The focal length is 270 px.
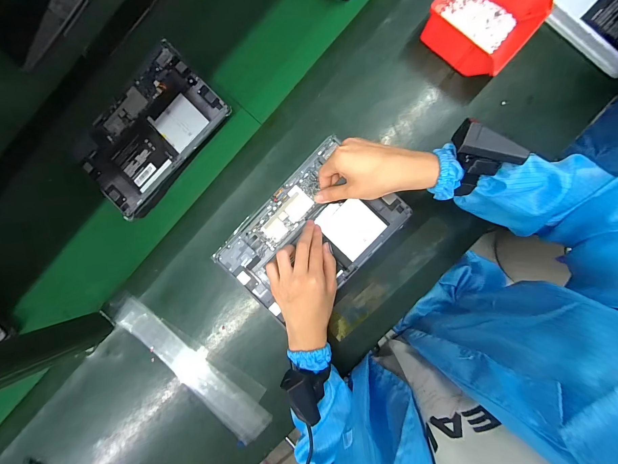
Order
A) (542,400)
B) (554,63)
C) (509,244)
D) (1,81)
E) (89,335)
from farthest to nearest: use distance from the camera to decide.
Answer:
(509,244) → (1,81) → (89,335) → (554,63) → (542,400)

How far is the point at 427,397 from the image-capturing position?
10.81 inches

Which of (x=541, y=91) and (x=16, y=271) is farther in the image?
(x=16, y=271)

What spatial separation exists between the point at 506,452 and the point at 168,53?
2.134 ft

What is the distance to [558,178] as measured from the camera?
0.926 feet

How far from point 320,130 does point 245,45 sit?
0.200 metres

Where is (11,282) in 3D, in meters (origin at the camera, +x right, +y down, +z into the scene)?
(-0.594, 0.101, 0.537)

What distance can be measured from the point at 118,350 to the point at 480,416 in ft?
1.843

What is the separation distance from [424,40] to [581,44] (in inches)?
9.09

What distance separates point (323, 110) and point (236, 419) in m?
0.562

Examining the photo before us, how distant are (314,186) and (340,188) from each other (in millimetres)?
63

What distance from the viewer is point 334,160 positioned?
0.327m

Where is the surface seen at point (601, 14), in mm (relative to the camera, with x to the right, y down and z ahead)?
(443, -329, 407)

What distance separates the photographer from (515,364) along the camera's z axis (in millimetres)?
245

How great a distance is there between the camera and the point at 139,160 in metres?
0.458

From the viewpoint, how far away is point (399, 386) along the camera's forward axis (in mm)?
325

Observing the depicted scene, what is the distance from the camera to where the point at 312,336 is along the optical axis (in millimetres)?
359

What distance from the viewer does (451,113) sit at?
1.410 ft

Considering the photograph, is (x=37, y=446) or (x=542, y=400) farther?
(x=37, y=446)

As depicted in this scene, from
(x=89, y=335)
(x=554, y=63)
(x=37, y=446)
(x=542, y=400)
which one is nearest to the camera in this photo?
(x=542, y=400)

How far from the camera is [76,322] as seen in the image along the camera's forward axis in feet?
1.466

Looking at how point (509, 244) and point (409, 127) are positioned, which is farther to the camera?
point (509, 244)

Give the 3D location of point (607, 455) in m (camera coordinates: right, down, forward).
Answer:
(0.174, 0.130, 0.157)
